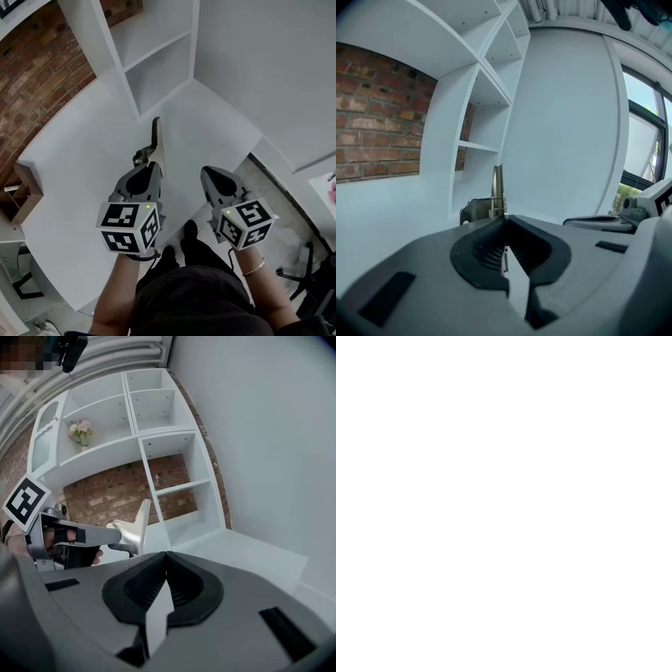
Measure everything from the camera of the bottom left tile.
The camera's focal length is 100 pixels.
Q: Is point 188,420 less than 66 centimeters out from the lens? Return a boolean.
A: true
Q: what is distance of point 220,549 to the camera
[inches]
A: around 12.4 inches
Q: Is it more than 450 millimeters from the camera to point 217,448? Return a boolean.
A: true
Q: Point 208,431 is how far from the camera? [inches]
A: around 28.3 inches
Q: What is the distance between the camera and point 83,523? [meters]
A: around 0.613 meters
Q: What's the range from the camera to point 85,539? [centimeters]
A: around 11.0 centimeters
